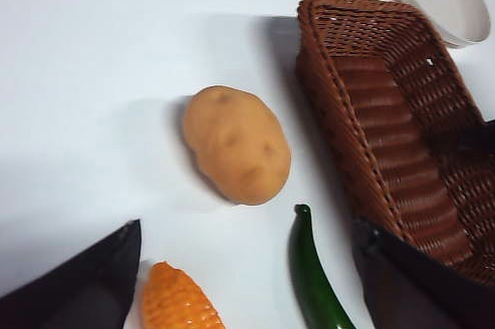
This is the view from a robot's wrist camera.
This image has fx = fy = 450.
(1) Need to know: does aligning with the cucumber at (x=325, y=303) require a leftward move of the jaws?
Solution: no
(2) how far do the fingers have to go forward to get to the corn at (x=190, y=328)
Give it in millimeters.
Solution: 82mm
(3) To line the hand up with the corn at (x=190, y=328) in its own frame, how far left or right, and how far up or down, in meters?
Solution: left 0.031m, then down 0.110m
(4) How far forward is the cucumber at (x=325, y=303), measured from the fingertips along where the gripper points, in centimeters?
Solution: 14.4cm
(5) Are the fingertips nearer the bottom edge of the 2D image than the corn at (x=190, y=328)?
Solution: no
